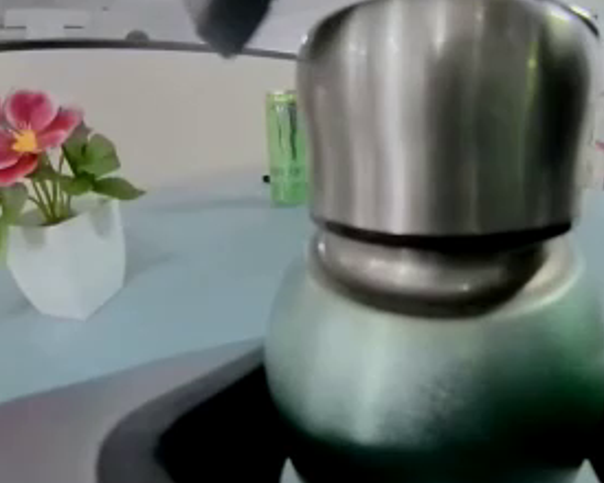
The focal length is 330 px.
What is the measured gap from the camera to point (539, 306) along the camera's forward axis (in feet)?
0.196

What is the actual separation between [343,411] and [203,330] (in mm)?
163

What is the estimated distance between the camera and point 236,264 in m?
0.305

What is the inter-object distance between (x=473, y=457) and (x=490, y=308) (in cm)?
3.6

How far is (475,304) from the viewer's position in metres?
0.063

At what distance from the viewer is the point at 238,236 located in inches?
14.53

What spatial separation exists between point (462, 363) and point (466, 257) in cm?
2.2

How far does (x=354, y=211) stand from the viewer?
70mm

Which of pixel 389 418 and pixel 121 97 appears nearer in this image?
pixel 389 418

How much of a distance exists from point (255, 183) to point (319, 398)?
0.554m

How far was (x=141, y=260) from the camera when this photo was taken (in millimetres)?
330

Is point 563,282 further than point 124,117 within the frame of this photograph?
No

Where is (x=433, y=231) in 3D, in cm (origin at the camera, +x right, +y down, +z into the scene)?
(2.5, -0.1, 6.1)

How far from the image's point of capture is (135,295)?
268 mm

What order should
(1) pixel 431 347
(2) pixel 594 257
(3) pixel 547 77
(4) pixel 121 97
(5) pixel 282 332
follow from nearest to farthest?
(3) pixel 547 77
(1) pixel 431 347
(5) pixel 282 332
(2) pixel 594 257
(4) pixel 121 97

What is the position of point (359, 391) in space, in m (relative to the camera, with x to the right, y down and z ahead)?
(0.011, 0.034, 0.072)

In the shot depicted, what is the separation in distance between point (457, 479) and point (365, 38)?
0.100m

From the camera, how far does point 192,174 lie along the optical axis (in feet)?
2.251

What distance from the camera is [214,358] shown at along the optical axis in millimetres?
104

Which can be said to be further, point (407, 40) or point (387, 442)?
point (387, 442)

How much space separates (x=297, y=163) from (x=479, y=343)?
1.307 feet

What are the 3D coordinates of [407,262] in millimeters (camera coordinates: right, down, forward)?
(21, 5, 67)

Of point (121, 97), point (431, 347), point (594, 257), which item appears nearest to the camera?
point (431, 347)
